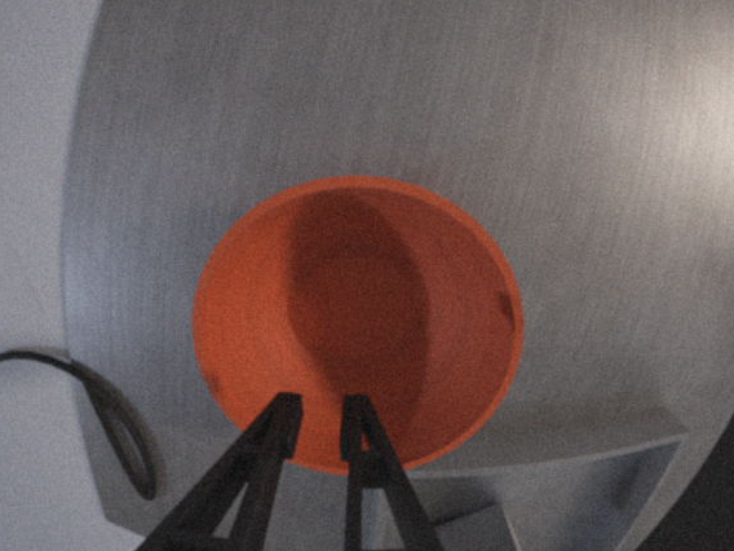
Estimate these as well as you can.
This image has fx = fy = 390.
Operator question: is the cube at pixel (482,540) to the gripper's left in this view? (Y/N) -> N
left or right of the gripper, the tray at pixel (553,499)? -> right
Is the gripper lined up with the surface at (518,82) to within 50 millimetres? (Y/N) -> N
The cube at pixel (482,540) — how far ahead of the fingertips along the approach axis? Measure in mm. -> about 38 millimetres
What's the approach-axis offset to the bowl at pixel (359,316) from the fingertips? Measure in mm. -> about 56 millimetres
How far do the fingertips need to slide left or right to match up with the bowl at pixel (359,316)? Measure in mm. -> right by 8 millimetres
